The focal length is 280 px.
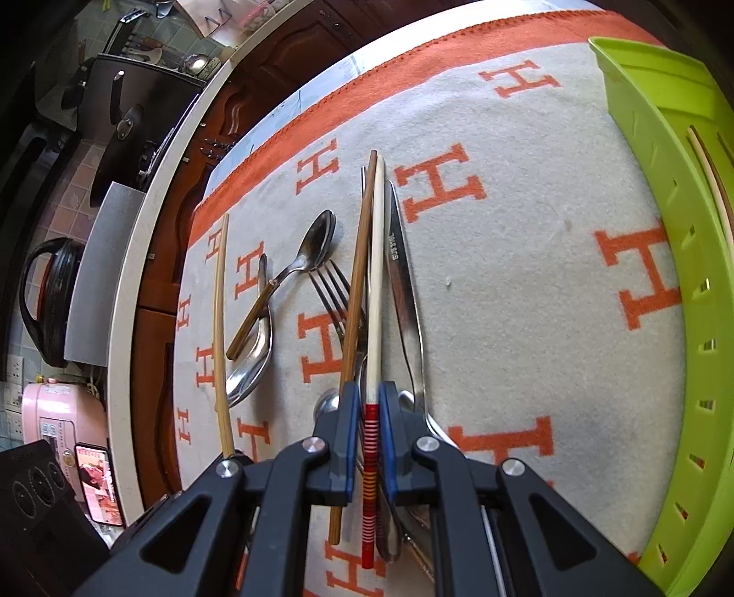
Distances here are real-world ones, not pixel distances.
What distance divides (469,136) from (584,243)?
9.2 centimetres

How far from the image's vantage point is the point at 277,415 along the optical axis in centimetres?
17.8

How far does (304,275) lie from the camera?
0.612ft

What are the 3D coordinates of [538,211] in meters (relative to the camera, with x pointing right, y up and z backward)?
(0.079, 0.049, -0.106)

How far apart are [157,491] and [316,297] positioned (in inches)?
18.19

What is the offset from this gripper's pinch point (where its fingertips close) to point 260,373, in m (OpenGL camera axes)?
(-0.070, 0.000, -0.038)

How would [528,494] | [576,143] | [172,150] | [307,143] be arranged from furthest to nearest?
1. [172,150]
2. [307,143]
3. [576,143]
4. [528,494]

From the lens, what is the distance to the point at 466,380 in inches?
4.51

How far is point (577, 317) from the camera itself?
0.09m

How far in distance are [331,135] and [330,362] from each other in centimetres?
19.2

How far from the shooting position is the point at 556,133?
0.334 feet

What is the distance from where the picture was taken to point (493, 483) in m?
0.06

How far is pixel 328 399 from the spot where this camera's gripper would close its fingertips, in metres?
0.03

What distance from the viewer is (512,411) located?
0.329ft

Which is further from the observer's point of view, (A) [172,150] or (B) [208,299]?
(A) [172,150]

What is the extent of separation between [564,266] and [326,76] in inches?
14.17

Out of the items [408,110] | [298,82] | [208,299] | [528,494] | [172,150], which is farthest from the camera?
[298,82]

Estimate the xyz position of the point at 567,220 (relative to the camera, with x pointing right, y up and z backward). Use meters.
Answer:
(0.090, 0.043, -0.098)

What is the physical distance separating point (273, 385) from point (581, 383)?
18.2 centimetres

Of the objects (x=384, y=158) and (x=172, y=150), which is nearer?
(x=384, y=158)

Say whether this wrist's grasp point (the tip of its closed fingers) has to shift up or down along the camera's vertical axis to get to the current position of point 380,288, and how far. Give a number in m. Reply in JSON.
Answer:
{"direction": "up", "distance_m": 0.050}

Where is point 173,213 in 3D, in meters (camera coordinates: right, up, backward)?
(-0.379, 0.200, -0.422)

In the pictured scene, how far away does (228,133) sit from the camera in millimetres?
545

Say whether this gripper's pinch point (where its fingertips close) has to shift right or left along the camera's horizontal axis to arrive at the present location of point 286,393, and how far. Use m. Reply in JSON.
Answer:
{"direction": "left", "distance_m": 0.056}

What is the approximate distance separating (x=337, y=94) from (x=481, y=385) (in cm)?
29.5

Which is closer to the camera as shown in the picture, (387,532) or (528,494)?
(528,494)

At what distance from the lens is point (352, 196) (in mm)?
176
